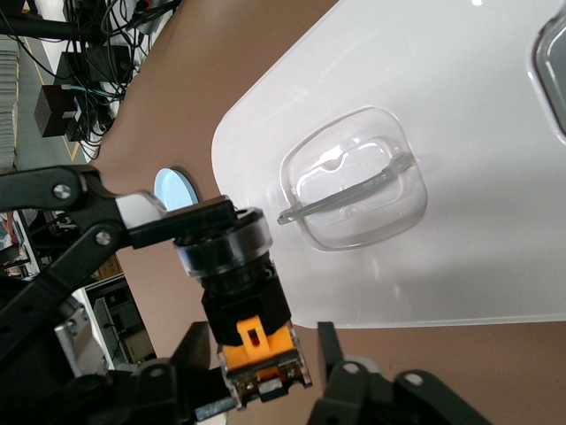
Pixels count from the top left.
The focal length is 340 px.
Question: Is the point at [166, 94] farther from the camera than the point at [374, 282]?
[A] No [B] Yes
Answer: [B] Yes

Question: Is the point at [346, 160] farther from the camera than the point at [285, 289]?
[A] Yes [B] No
Answer: [B] No

Question: Is the point at [385, 235] farther from the camera than the point at [249, 37]?
[A] Yes [B] No
Answer: [B] No

Question: Guess how far the point at [141, 183] is from the lens.
[A] 43 cm [B] 92 cm
Answer: [B] 92 cm

Question: Please compute the straight-line distance between the point at [385, 235] and the point at [166, 94].
[A] 116 cm [B] 61 cm [C] 218 cm
Answer: [B] 61 cm

Question: Say how far the point at [141, 183] is from the point at [374, 282].
[A] 80 cm [B] 144 cm
Answer: [A] 80 cm

Question: How far do you reckon the point at [346, 160] is from the point at [285, 289]?
[A] 15 cm [B] 10 cm
Answer: [A] 15 cm

